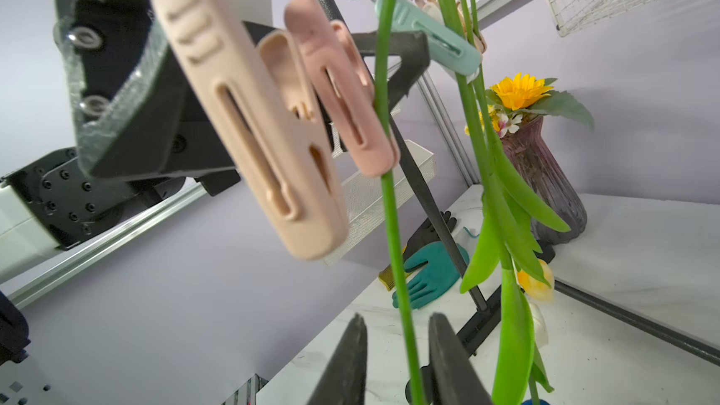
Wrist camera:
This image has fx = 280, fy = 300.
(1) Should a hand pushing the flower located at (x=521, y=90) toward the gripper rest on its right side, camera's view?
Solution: Yes
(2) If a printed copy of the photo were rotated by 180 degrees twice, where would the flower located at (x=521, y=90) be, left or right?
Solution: Right
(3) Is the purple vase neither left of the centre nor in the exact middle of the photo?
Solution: Yes
